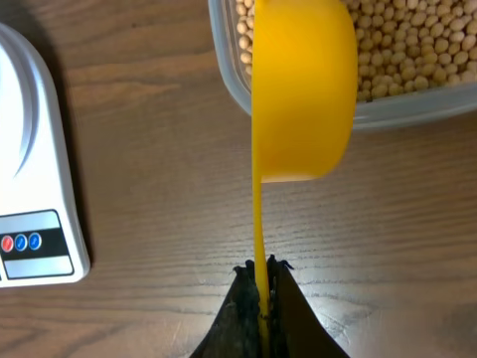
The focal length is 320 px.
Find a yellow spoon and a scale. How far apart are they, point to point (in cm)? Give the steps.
Yellow spoon: pixel (293, 79), depth ≈ 9.3 cm
Scale: pixel (11, 235), depth ≈ 25.9 cm
Gap across the image ≈ 22.1 cm
Depth gap = 25.9 - 9.3 = 16.6 cm
Distance = √(gap across the image² + depth gap²) = √(22.1² + 16.6²) = 27.6 cm
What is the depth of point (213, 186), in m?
0.241
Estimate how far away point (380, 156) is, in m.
0.215
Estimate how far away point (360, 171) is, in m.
0.218
